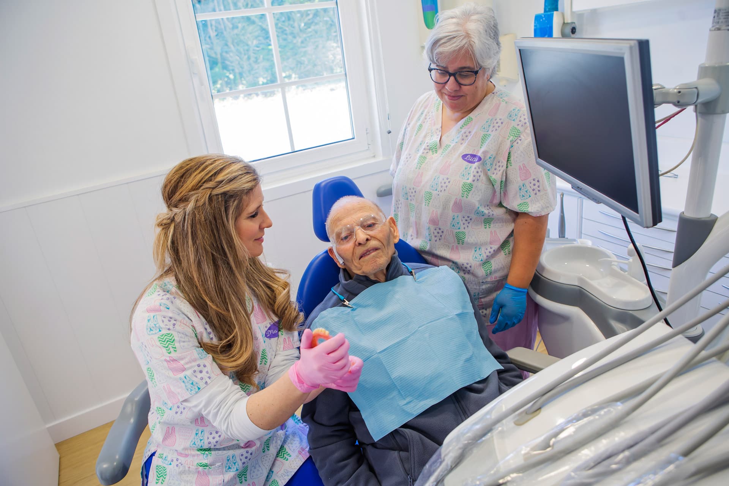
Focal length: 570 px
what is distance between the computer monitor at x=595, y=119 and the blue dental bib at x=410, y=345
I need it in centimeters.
Going straight from the computer monitor at x=595, y=119 to the blue dental bib at x=410, y=345 covers 67 cm.

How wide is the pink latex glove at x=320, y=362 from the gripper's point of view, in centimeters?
The true width of the pink latex glove at x=320, y=362 is 11 cm.

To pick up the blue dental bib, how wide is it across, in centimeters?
The estimated width of the blue dental bib is 38 cm.

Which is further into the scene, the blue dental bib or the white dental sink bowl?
For the blue dental bib versus the white dental sink bowl, the deeper object is the white dental sink bowl.

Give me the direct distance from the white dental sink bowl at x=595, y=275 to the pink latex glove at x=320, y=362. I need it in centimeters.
The straight-line distance between the white dental sink bowl at x=595, y=275 and the pink latex glove at x=320, y=362 is 89 cm.

